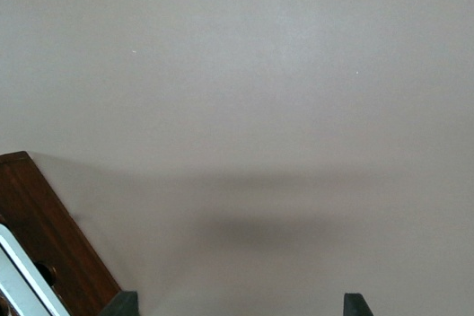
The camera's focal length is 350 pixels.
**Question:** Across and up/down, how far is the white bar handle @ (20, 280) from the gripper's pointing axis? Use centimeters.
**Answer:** Left 29.1 cm; down 13.0 cm.

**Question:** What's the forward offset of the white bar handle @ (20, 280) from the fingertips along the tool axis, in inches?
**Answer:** 9.9 in.

